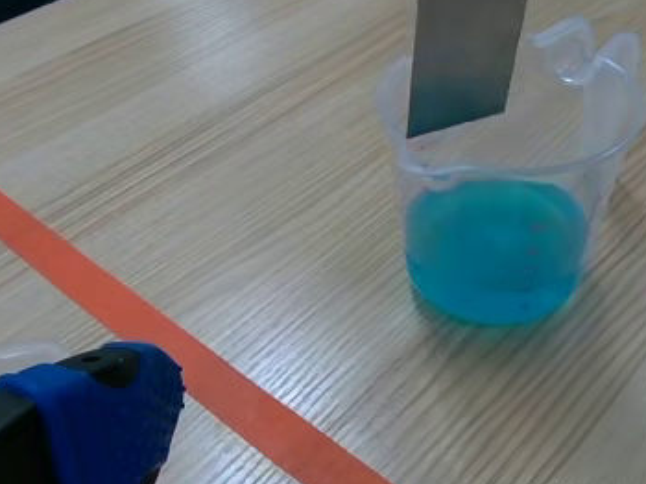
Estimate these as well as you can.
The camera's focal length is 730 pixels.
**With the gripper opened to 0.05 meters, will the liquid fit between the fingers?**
no

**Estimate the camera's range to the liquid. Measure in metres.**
0.259 meters

